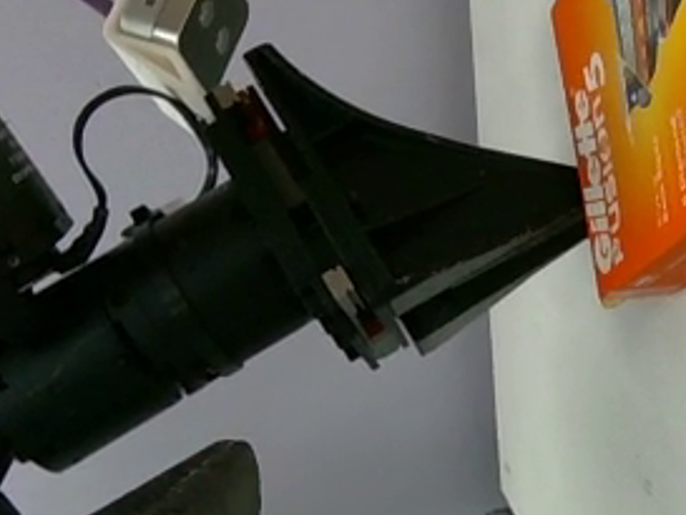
Tell me how far into the scene point (669, 433) sits, measured from the camera. Round it. Tell me briefly. -> The camera is separated from point (669, 433) by 32 centimetres.
Which of the two, point (252, 8) or point (3, 199), is further from the camera? Tell me briefly. -> Of point (252, 8) and point (3, 199), the more remote from the camera is point (252, 8).
Checking: how far is point (43, 511) from my camera right now? Round it. Tell me briefly. -> From where the picture was taken, point (43, 511) is about 68 centimetres away.
So which is further, point (26, 428) or point (355, 6)? Tell me briefly. -> Comparing point (355, 6) and point (26, 428), the more distant object is point (355, 6).
